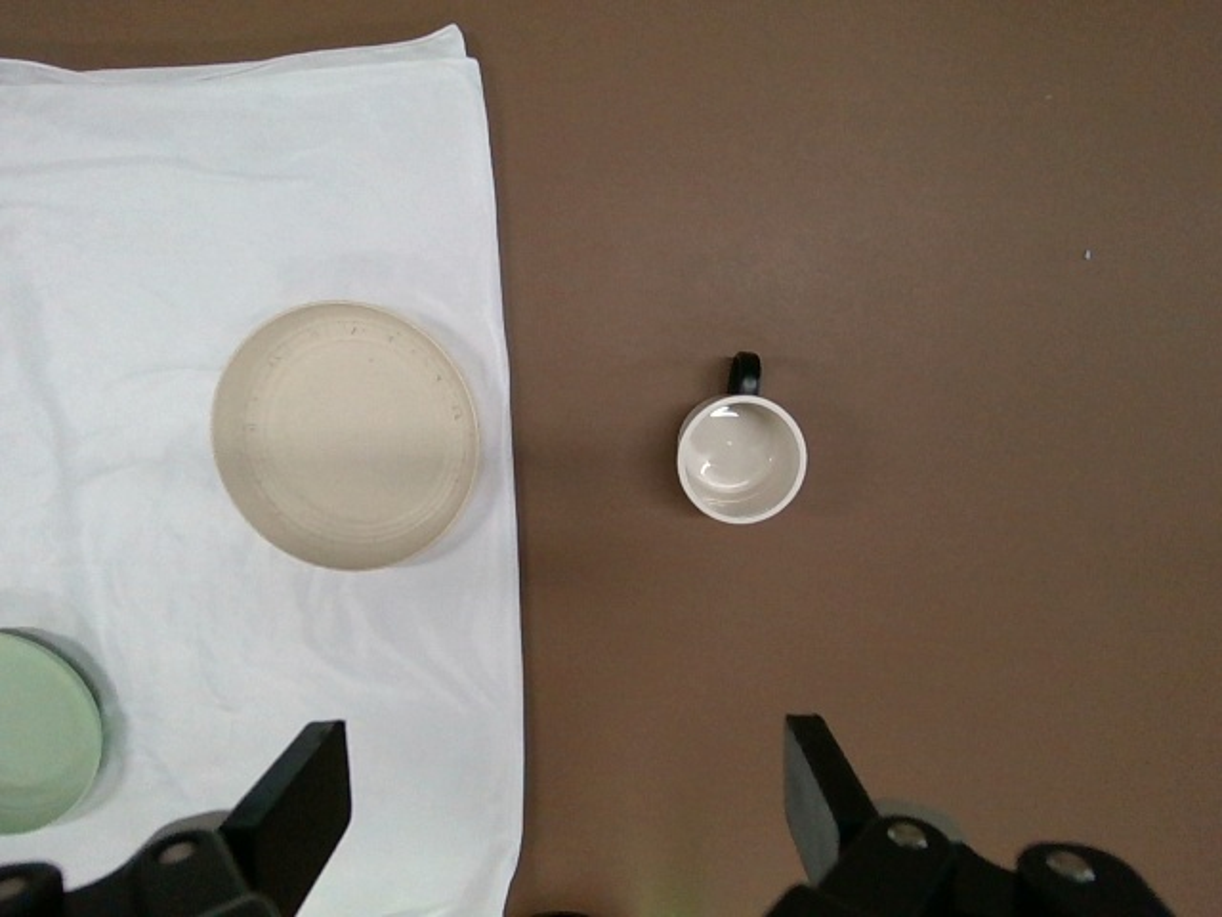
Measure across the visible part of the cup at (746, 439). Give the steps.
True span ≈ 10.1 cm
Edge pixels: (681, 477), (788, 415)
Apparent span = √((788 − 681)² + (477 − 415)²) = 124 px
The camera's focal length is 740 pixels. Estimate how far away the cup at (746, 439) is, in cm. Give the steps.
Distance = focal length × true span / apparent span = 740 × 10.1 / 124 = 60.3 cm
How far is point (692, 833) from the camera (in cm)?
68.6
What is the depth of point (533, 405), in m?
0.633
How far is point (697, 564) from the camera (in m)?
0.649
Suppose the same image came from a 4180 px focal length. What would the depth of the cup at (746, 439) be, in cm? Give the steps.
Distance = focal length × true span / apparent span = 4180 × 10.1 / 124 = 340.5 cm
